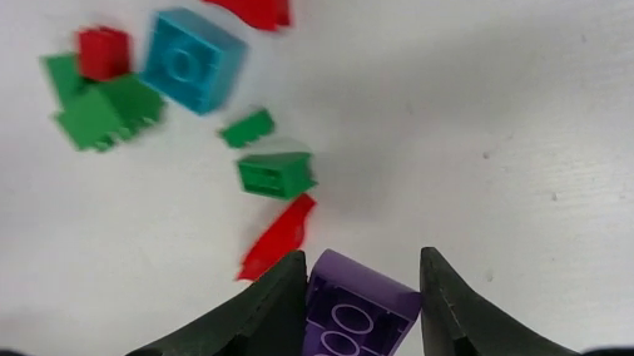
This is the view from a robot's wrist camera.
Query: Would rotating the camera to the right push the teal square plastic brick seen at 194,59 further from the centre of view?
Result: yes
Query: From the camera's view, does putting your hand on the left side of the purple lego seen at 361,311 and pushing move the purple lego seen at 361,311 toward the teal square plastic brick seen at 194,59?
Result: no
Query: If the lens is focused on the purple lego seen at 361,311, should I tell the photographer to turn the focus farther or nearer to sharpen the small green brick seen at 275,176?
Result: farther
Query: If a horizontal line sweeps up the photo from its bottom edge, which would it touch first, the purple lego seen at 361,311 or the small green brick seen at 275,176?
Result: the purple lego
